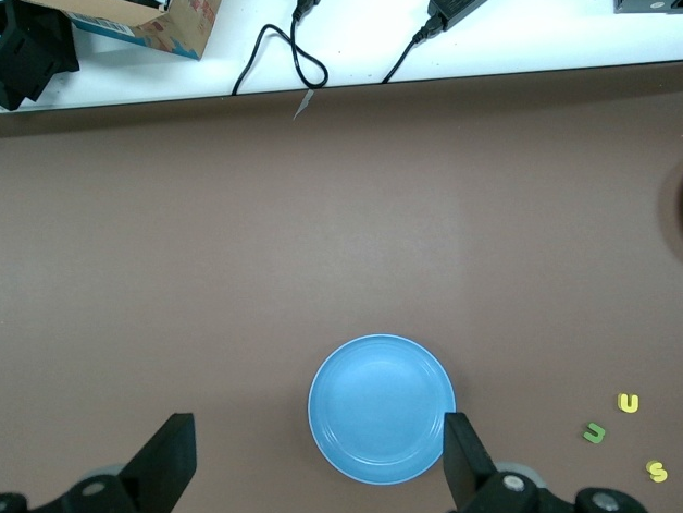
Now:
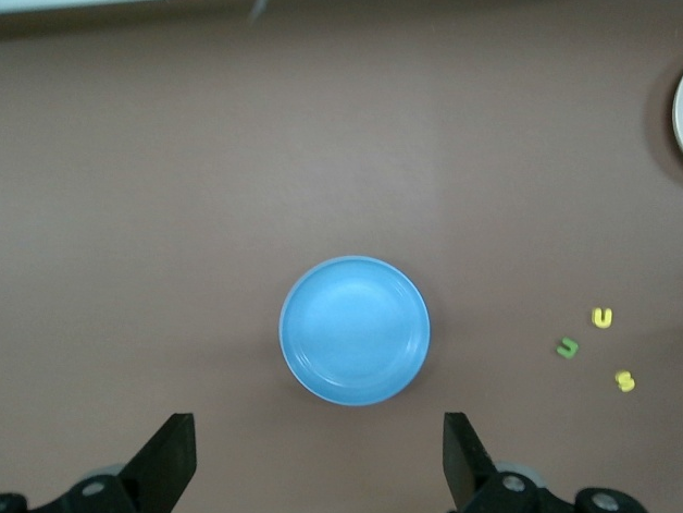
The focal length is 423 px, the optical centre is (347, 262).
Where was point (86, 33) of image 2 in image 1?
[150, 125]
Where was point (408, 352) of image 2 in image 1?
[433, 431]
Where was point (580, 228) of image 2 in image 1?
[601, 312]
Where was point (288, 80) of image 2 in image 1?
[326, 168]
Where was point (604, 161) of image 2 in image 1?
[621, 250]
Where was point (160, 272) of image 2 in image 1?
[196, 342]
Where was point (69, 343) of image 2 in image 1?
[102, 408]
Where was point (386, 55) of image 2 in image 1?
[416, 149]
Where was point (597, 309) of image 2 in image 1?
[623, 394]
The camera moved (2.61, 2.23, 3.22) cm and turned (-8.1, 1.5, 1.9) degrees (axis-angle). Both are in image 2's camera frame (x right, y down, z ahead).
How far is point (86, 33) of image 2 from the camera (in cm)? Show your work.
In image 1: (150, 125)
Lens distortion: small
Without the rotation = (150, 125) rotated by (8.1, -1.5, -1.9) degrees = (119, 60)
Parallax in x = 119 - 86 = 33 px
Pixels from centre = 119 - 347 = -228 px
Depth = (focal length · move right - pixels from centre · move ahead) / parallax = (423 · 2.61 - (-228) · 3.22) / 33 = (1104.03 - (-734.16)) / 33 = 1838.19 / 33 = 55.7 cm
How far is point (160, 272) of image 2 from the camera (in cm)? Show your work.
In image 1: (196, 342)
Lens distortion: small
Without the rotation = (196, 342) rotated by (8.1, -1.5, -1.9) degrees = (188, 287)
Parallax in x = 188 - 160 = 28 px
Pixels from centre = 188 - 347 = -159 px
Depth = (focal length · move right - pixels from centre · move ahead) / parallax = (423 · 2.61 - (-159) · 3.22) / 28 = (1104.03 - (-511.98)) / 28 = 1616.01 / 28 = 57.7 cm
